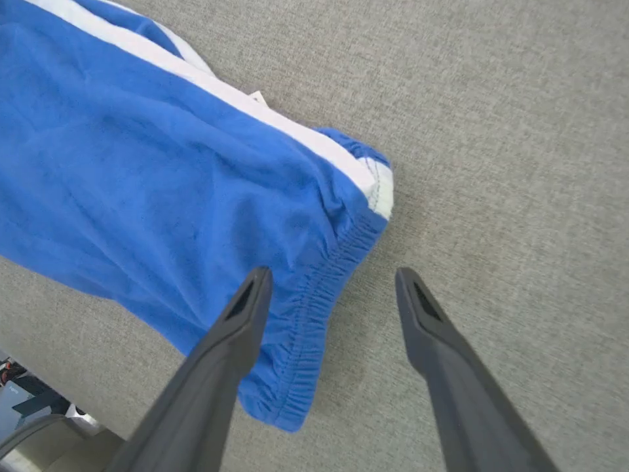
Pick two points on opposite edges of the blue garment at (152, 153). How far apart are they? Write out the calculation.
Physical size ≈ 13.7 cm
Edge pixels: (78, 289), (198, 70)
Apparent size = √((198 - 78)² + (289 - 70)²) = 250 px
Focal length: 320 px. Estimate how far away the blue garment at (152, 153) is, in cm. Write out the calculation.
Depth = focal length · physical size / apparent size = 320 · 13.7 / 250 = 17.5 cm
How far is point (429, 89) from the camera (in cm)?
16.7
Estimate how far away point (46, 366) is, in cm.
20.5
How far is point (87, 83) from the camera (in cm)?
17.6
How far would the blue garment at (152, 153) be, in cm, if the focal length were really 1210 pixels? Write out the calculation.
Depth = focal length · physical size / apparent size = 1210 · 13.7 / 250 = 66.3 cm
